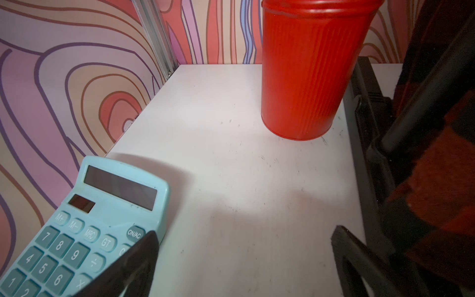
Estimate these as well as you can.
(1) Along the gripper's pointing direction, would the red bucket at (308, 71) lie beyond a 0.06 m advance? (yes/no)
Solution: Yes.
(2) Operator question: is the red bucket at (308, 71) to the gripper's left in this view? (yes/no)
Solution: No.
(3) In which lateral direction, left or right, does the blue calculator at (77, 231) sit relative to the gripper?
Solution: Left.
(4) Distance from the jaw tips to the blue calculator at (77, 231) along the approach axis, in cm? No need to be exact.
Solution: 4 cm.
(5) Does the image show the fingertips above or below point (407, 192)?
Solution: Below.
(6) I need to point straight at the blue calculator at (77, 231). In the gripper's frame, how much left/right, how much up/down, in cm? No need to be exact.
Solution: Left: 15 cm, then down: 5 cm.
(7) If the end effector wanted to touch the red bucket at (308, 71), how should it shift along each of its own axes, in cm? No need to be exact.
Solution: Right: 7 cm, then up: 8 cm, then forward: 11 cm.
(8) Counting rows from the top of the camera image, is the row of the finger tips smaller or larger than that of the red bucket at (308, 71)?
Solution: Larger.
